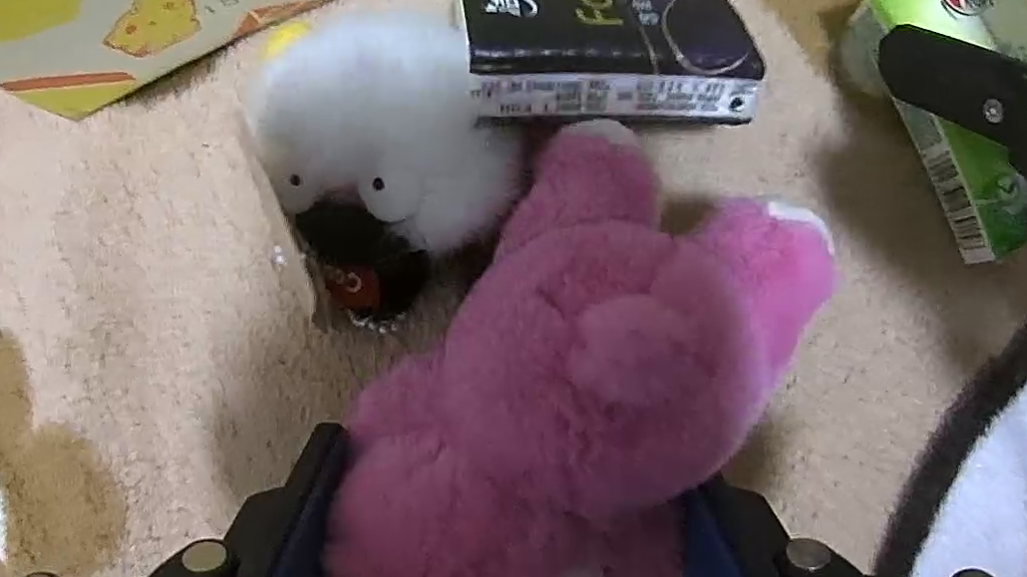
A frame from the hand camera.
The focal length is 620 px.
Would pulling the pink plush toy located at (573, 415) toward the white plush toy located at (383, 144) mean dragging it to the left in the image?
Yes.
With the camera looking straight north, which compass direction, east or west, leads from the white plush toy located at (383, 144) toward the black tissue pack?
East.
